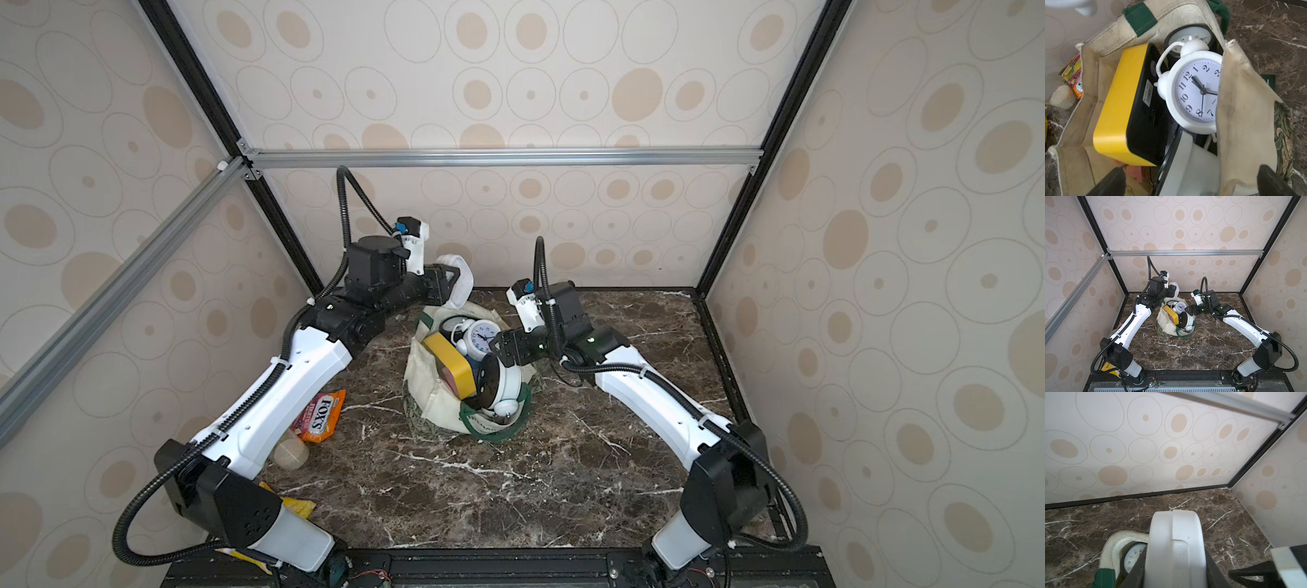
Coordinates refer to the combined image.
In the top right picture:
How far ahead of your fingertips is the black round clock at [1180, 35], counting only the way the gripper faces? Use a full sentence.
In the pointing direction, the distance still to close between the jaws and the black round clock at [1180, 35] is 8.2 in.
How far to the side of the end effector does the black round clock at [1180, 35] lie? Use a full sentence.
The horizontal offset in the image from the tool tip to the black round clock at [1180, 35] is 0.8 in to the left.
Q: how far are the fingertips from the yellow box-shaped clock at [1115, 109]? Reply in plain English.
Distance from the fingertips to the yellow box-shaped clock at [1115, 109]: 4.8 in.
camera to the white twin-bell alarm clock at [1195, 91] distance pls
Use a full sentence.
From the viewpoint of this photo, the white twin-bell alarm clock at [1195, 91] is 7.5 in away.
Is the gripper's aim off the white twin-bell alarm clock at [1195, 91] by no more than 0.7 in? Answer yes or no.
Yes.
